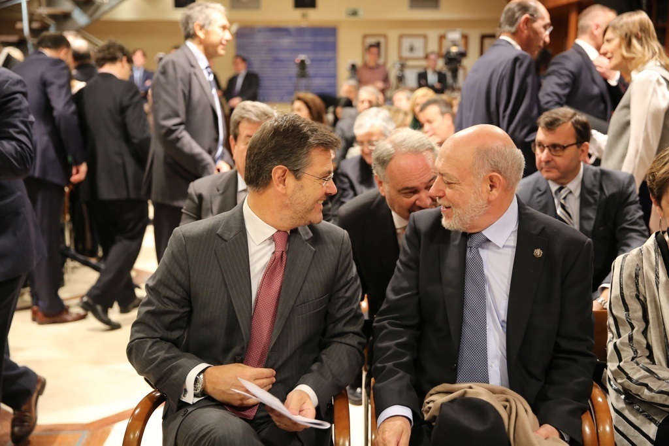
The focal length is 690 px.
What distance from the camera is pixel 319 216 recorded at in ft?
6.48

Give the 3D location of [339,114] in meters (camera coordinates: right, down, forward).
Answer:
(0.06, -1.24, 7.94)

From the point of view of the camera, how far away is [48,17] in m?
9.59

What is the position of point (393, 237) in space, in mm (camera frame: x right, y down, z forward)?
(217, 52, 2537)

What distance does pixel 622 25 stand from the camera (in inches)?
131

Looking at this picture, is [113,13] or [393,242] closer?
[393,242]

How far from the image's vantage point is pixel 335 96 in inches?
537

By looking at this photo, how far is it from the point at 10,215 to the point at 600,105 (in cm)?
309

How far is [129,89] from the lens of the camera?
4.71m

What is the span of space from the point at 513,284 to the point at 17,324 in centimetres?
375

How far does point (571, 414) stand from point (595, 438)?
0.30 ft

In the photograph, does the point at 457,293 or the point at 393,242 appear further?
the point at 393,242

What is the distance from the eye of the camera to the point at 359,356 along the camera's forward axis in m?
2.02

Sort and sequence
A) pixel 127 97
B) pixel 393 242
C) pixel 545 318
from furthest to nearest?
pixel 127 97 > pixel 393 242 > pixel 545 318

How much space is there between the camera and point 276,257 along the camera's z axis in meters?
1.96

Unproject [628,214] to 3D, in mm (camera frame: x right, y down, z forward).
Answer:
(1187, -33, 2787)

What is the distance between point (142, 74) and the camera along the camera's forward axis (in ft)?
37.3

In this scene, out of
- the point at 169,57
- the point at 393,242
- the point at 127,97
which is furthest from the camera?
the point at 127,97

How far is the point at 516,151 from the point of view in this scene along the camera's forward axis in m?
2.00

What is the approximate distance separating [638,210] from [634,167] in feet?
1.72

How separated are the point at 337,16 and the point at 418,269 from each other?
11.7 meters

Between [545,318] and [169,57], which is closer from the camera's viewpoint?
[545,318]

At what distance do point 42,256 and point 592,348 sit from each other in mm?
2115
